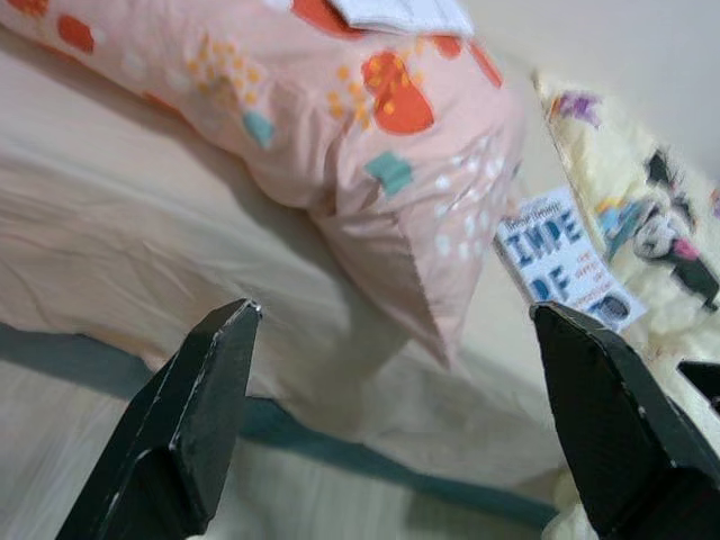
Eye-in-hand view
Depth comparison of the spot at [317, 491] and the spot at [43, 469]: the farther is the spot at [317, 491].
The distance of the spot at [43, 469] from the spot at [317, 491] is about 41.5 centimetres.
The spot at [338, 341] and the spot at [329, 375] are 5.7 centimetres apart.
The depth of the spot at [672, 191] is 107.5 centimetres.
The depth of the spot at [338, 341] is 45.3 centimetres.
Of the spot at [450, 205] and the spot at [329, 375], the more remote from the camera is the spot at [329, 375].
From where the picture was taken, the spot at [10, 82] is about 39.1 centimetres away.
